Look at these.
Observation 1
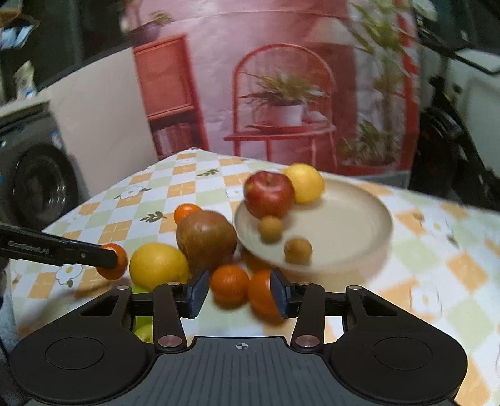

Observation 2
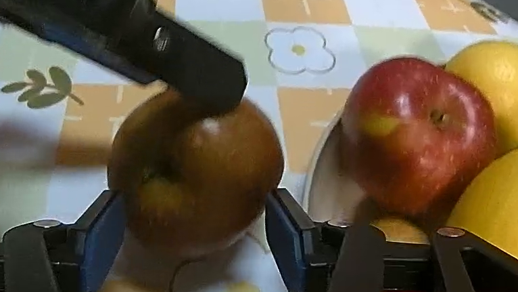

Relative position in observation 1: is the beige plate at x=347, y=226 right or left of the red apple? right
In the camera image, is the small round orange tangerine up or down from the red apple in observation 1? down
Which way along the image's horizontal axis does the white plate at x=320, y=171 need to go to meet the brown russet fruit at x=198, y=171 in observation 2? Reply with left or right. left
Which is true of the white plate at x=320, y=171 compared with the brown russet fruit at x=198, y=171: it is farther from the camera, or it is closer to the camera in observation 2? farther
